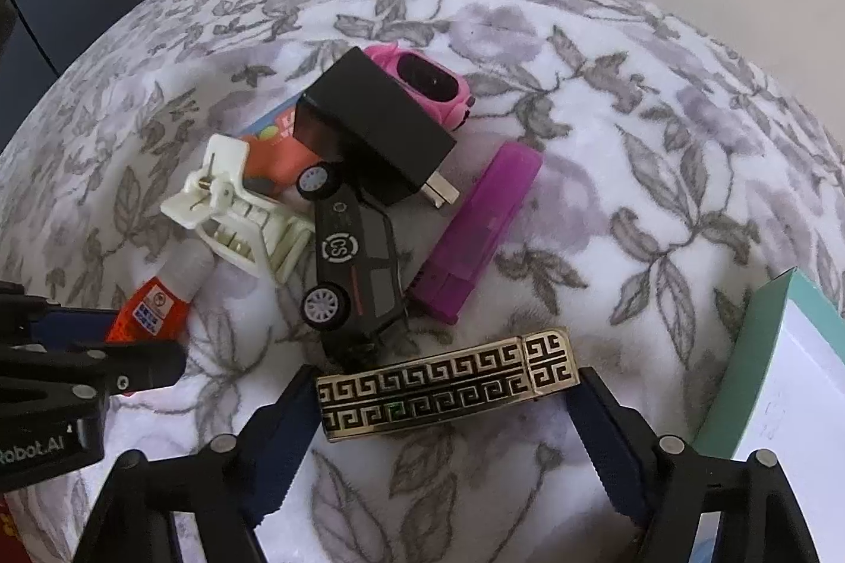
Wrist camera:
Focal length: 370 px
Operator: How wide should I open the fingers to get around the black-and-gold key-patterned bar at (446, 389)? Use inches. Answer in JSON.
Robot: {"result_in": 0.8}
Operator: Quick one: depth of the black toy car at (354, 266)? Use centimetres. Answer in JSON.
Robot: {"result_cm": 10.1}
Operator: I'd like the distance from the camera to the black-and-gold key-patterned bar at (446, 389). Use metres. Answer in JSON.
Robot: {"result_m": 0.102}
